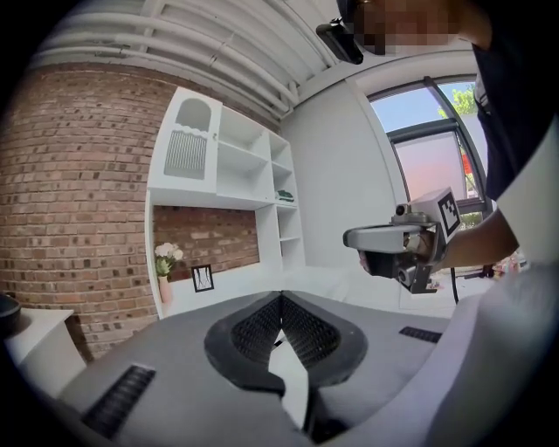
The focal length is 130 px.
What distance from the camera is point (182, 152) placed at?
0.499 meters

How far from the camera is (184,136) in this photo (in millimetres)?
505

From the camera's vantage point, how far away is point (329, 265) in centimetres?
121.9

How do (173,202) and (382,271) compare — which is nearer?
(382,271)

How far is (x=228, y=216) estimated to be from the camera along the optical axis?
100.1 cm

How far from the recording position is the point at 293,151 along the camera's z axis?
1.556 m

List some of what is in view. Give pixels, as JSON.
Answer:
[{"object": "brick wall", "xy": [79, 191]}]

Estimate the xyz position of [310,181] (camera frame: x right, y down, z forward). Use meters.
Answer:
(0.319, -0.464, 1.394)

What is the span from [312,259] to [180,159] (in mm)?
1351

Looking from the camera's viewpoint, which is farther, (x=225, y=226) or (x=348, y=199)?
(x=348, y=199)

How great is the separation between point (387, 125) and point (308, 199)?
1.331 metres

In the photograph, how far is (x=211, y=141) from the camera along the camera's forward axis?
0.609 meters

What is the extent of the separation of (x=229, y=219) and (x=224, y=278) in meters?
0.450

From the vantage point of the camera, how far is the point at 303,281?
73.6 cm

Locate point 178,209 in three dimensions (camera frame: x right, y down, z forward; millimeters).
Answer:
(-666, -87, 729)

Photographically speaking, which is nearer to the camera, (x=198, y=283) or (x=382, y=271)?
(x=382, y=271)

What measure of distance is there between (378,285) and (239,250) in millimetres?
1206

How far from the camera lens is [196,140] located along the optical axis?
55.0 cm
